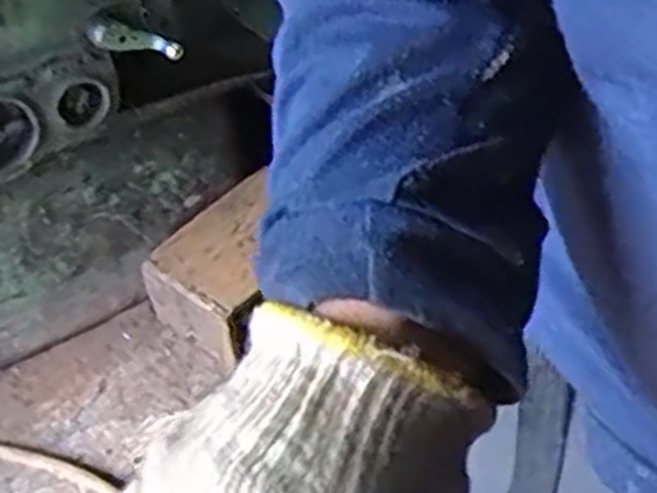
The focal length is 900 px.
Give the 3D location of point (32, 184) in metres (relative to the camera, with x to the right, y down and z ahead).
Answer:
(-0.429, -0.090, 1.297)

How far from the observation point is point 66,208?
1.357 meters

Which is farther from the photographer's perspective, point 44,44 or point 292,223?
point 44,44

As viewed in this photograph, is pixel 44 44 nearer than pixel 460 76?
No

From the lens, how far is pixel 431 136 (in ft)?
0.837

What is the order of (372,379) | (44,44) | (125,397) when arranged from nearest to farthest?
(372,379), (44,44), (125,397)

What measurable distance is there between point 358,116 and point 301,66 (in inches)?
1.40

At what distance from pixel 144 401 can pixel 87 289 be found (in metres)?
0.213

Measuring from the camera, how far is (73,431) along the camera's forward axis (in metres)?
1.319

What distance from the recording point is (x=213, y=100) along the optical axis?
1.377 meters

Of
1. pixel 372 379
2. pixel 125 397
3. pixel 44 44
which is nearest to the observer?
pixel 372 379

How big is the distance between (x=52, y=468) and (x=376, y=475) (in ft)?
3.834

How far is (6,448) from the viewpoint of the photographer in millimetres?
1301

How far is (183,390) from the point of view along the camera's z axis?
1.369 m

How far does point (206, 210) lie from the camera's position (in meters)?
1.433

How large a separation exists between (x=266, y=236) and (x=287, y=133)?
0.045m

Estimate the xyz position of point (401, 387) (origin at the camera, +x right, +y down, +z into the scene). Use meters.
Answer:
(0.017, 0.033, 0.220)

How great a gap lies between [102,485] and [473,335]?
1121mm

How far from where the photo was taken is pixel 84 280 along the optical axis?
1434mm

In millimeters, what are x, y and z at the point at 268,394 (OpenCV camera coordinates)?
(-15, 35, 221)

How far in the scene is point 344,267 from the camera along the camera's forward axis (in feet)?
0.744

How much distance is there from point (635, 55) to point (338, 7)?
10.6 cm
